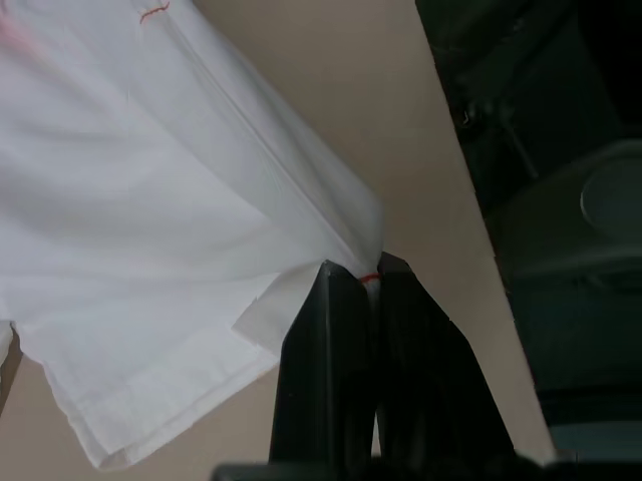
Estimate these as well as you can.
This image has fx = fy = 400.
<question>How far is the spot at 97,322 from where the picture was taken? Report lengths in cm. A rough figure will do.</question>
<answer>Around 18 cm.</answer>
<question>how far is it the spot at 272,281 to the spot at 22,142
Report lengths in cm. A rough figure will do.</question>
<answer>Around 16 cm.</answer>
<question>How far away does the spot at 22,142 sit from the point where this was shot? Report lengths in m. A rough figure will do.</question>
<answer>Around 0.19 m.</answer>
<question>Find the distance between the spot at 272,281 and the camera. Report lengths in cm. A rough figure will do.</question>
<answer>Around 12 cm.</answer>
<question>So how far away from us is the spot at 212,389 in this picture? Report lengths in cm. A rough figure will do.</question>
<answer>Around 16 cm.</answer>
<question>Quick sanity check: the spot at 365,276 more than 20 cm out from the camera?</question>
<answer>No.</answer>
